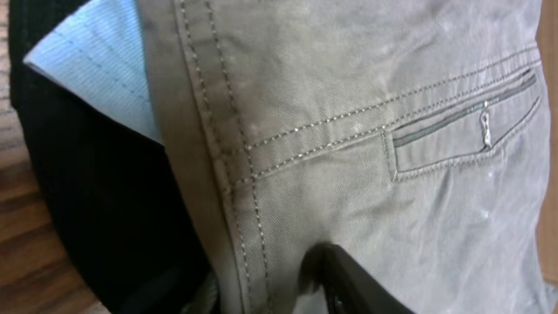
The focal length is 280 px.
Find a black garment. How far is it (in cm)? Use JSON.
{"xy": [68, 136], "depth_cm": 8.4}
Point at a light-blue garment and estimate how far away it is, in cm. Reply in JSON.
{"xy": [88, 56], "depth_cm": 7.9}
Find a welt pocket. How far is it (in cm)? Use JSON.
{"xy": [462, 131], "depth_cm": 13.3}
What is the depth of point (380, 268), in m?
0.111
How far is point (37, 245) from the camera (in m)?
0.086
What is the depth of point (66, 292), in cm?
9.0
